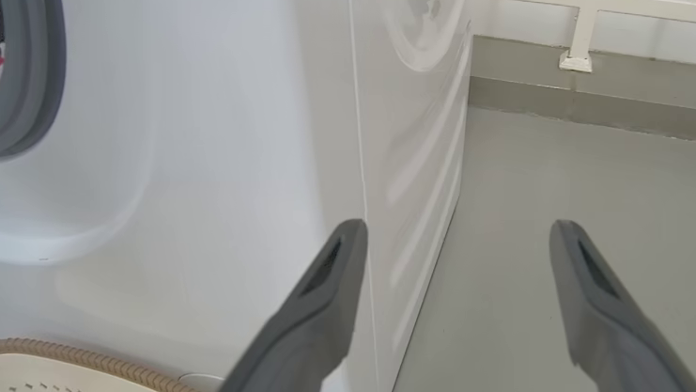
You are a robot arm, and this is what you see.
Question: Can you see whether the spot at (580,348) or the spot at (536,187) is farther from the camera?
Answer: spot at (536,187)

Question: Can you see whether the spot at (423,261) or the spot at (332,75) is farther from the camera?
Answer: spot at (423,261)

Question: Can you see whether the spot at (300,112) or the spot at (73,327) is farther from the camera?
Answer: spot at (73,327)

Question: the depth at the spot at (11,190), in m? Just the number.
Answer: 0.374

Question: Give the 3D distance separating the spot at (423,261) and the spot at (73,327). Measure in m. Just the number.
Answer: 0.339

